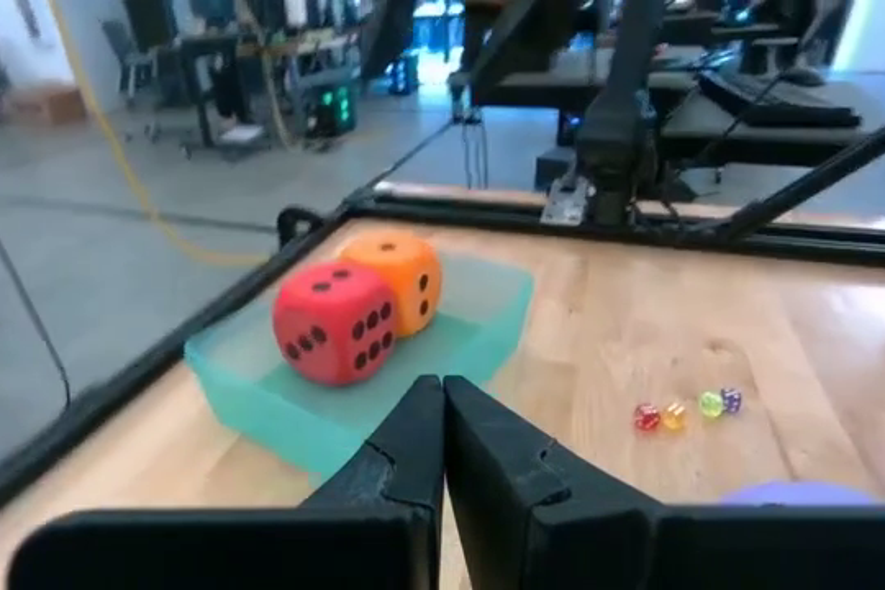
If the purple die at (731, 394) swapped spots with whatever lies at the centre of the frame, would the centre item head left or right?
Right
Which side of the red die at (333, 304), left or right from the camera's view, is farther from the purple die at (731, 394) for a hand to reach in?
Left
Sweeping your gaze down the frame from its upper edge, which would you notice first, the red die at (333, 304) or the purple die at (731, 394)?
The red die
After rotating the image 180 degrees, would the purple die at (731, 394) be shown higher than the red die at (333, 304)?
Yes
